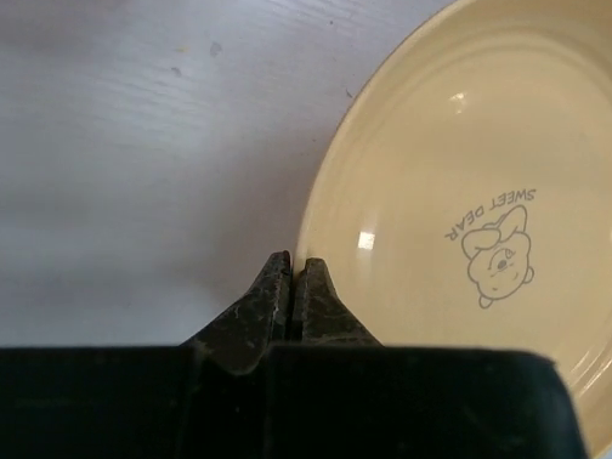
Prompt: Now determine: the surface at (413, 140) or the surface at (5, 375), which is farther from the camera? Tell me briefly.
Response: Farther: the surface at (413, 140)

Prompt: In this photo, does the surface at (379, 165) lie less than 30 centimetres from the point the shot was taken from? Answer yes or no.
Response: Yes

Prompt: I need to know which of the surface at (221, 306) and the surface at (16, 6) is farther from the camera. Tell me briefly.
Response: Looks like the surface at (221, 306).

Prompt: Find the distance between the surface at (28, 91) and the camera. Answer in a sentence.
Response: It's 17.6 centimetres away.

